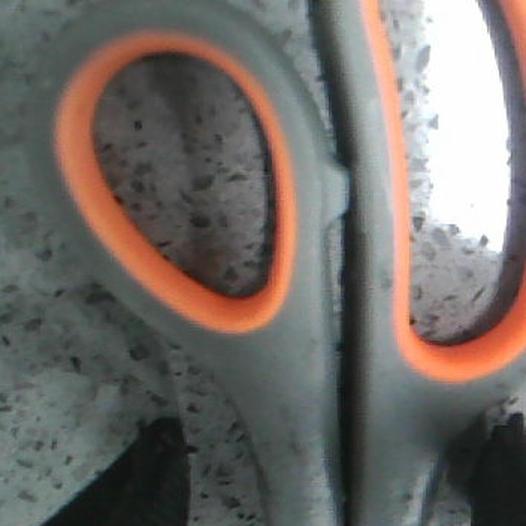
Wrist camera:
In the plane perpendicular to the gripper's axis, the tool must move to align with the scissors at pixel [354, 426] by 4 millimetres right and 9 millimetres up.
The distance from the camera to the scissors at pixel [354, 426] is 115 millimetres.
